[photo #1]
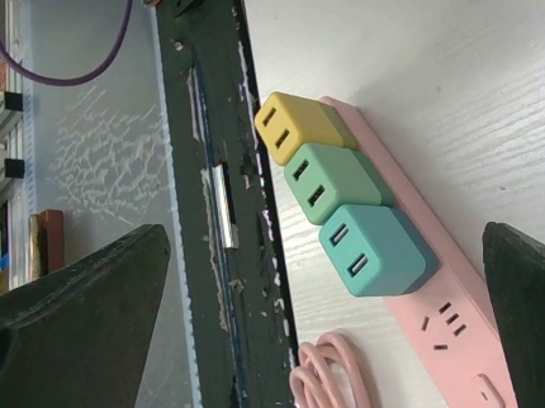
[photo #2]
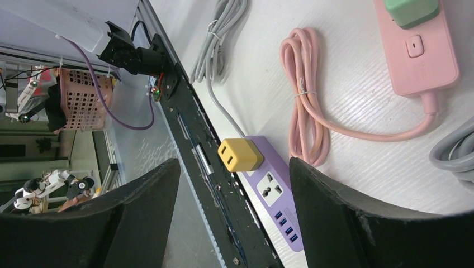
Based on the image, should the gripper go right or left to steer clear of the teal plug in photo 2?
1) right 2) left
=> 2)
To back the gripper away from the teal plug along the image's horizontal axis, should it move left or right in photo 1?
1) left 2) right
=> 1)
